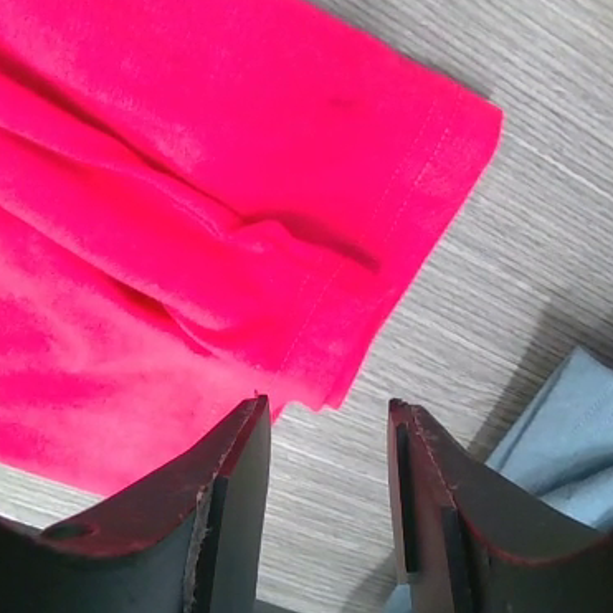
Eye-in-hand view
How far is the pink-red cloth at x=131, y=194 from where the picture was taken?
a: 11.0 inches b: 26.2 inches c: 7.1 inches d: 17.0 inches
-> c
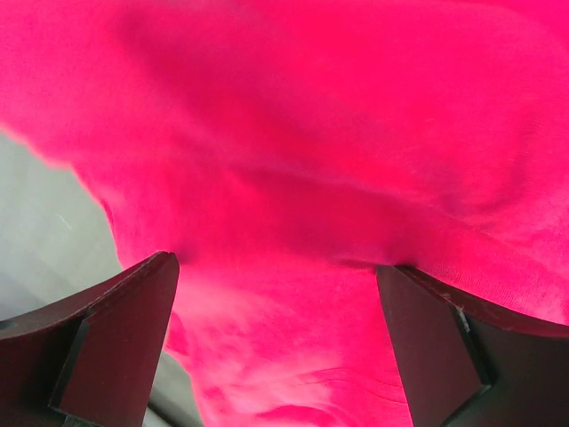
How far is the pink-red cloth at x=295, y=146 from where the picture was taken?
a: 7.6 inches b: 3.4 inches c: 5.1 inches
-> c
